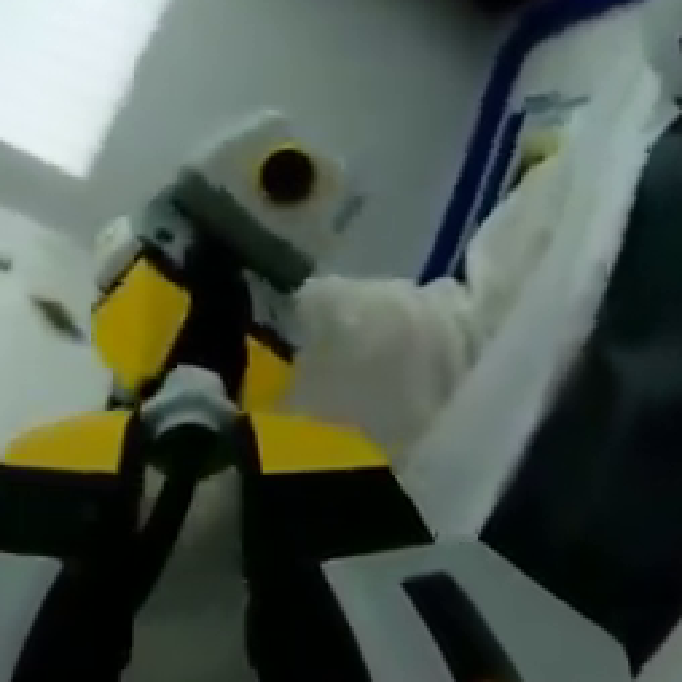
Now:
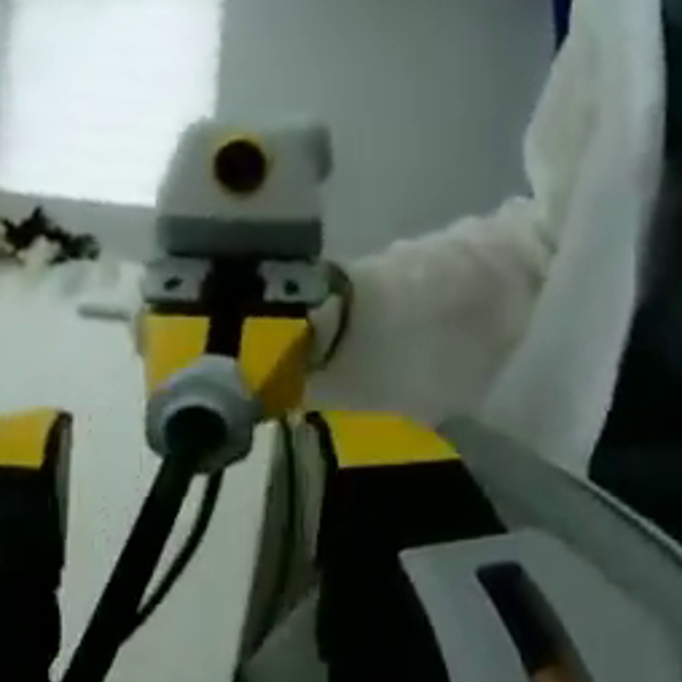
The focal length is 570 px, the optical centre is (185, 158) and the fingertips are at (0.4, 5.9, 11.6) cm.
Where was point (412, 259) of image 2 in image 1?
[345, 300]
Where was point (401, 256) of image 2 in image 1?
[334, 293]
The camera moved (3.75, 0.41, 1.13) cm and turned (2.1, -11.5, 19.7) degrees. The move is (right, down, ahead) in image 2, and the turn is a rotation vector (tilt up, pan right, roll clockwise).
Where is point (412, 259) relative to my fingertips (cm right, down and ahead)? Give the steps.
In image 1: (345, 300)
Lens distortion: too large to triangulate
Depth by eye ≈ 33.7 cm
Right of the camera ≈ 14.4 cm
Down from the camera ≈ 6.4 cm
From the fingertips = (right, down, depth) − fingertips = (14.4, 6.4, 33.7) − (0.4, 5.9, 11.6) = (14.0, 0.5, 22.1) cm
Between the fingers? no
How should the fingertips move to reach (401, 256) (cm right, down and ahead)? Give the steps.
In image 1: (334, 293)
Lens distortion: too large to triangulate
Depth by eye ≈ 33.9 cm
Right of the camera ≈ 13.7 cm
Down from the camera ≈ 6.2 cm
From the fingertips = (right, down, depth) − fingertips = (13.7, 6.2, 33.9) − (0.4, 5.9, 11.6) = (13.3, 0.3, 22.3) cm
Between the fingers? no
